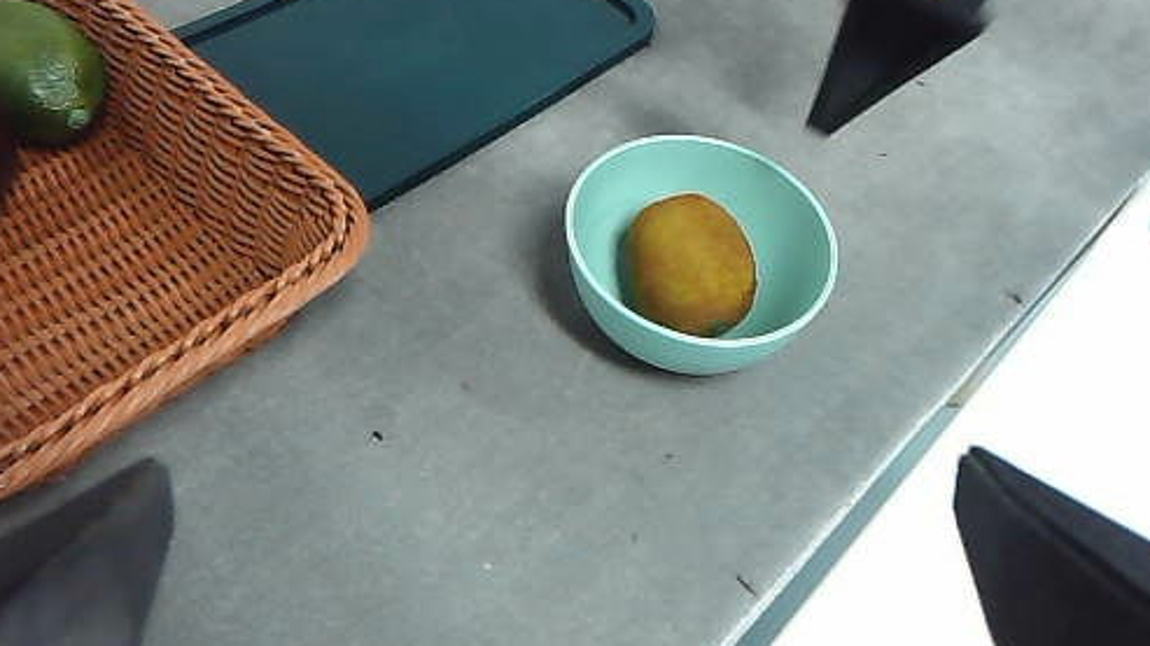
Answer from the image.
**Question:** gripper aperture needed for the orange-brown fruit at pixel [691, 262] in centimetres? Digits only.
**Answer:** 6

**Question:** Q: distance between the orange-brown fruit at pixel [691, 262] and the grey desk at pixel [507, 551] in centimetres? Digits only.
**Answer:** 15

